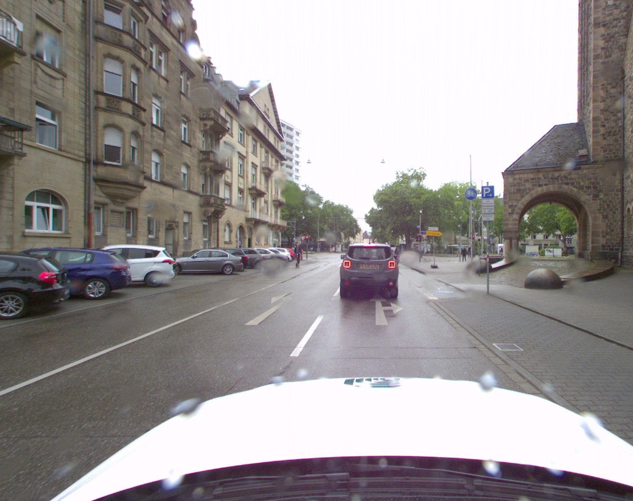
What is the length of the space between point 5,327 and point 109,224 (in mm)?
13904

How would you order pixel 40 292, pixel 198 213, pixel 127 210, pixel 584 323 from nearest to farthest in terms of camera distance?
1. pixel 584 323
2. pixel 40 292
3. pixel 127 210
4. pixel 198 213

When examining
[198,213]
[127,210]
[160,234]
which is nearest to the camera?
[127,210]

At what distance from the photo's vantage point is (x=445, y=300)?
955cm

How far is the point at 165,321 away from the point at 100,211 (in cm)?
1503

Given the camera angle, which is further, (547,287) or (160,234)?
(160,234)

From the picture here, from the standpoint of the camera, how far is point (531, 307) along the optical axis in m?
7.66

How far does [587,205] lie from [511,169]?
5.42 metres

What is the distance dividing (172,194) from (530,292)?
78.5ft

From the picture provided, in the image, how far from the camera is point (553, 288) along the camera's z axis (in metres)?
11.0

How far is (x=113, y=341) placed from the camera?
6318 millimetres

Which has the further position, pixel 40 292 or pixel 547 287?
pixel 547 287

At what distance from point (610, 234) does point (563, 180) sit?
4.45 m

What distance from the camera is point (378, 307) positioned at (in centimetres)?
860

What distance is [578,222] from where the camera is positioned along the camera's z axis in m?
25.1

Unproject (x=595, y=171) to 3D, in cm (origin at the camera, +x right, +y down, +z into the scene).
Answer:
(1806, -506, 1963)

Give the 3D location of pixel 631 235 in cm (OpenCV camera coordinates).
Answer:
(1863, -87, 1770)

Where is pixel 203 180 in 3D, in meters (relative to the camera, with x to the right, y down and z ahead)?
(-9.41, -5.99, 31.50)

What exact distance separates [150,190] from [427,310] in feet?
70.1

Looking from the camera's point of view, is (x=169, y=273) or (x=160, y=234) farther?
(x=160, y=234)

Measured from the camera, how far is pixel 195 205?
29.7 metres

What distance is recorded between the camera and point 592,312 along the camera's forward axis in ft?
22.3

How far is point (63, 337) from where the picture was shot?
684 centimetres
